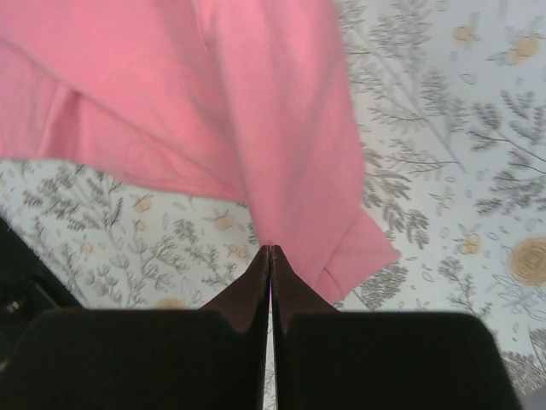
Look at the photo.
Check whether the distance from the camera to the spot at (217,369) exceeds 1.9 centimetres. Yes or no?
yes

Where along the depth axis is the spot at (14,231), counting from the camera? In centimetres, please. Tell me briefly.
In camera coordinates, the spot at (14,231) has a depth of 29.3 centimetres.

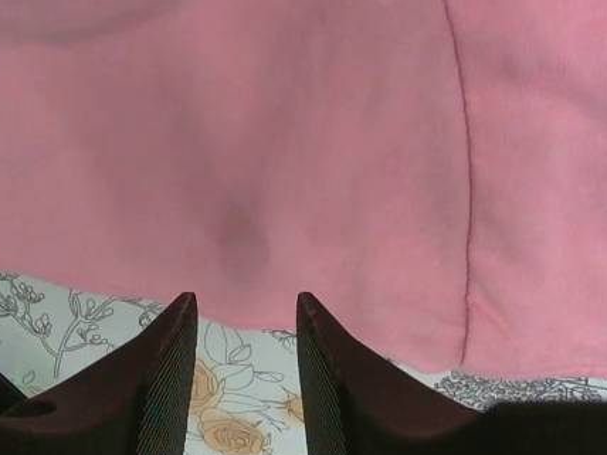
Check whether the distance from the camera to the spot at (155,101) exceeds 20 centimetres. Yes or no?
no

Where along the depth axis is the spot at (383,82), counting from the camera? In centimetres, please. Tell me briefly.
In camera coordinates, the spot at (383,82) has a depth of 14.0 centimetres.

